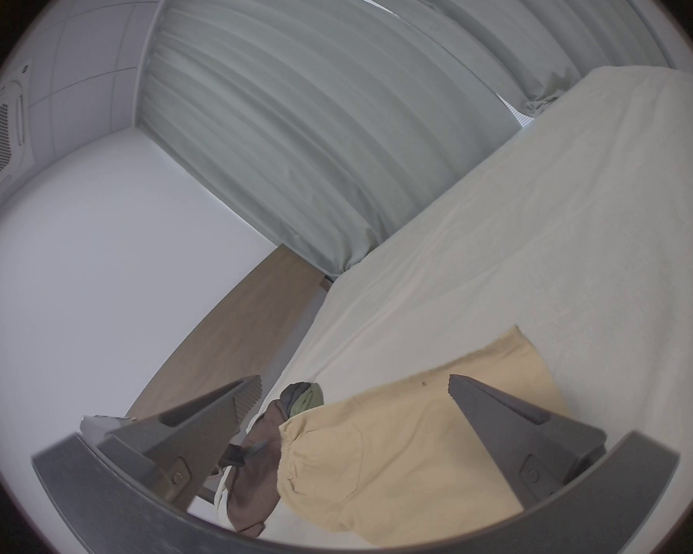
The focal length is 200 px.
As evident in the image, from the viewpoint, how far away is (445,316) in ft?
1.122

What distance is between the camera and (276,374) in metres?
0.979

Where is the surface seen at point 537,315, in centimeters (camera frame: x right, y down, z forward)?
(23.8, 4.9, 19.0)

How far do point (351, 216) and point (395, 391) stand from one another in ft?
3.298

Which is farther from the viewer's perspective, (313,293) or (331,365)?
(313,293)

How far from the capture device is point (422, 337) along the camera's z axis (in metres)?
0.355

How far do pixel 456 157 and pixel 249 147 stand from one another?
3.807 ft

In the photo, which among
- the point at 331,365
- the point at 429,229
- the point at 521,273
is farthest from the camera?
the point at 429,229

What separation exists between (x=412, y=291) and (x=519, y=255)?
27.2cm

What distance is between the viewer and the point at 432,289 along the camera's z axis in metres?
0.435

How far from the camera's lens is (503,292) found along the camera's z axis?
26.0 centimetres

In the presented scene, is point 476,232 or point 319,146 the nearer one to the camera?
point 476,232

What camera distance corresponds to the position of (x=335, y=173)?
1.031m

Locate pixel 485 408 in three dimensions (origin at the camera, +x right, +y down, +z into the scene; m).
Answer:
(0.055, 0.053, 0.061)

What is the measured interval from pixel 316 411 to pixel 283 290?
3.255 ft

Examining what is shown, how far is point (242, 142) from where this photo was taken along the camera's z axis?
1034 millimetres

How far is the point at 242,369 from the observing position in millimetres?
882

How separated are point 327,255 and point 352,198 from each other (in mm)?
441

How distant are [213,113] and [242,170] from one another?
0.454m

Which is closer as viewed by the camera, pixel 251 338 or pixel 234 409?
pixel 234 409

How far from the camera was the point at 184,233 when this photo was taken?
3.594 feet

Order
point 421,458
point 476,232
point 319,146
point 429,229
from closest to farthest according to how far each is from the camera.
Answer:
point 421,458, point 476,232, point 429,229, point 319,146

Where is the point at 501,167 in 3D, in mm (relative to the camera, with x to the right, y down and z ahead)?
(516, -369, 518)
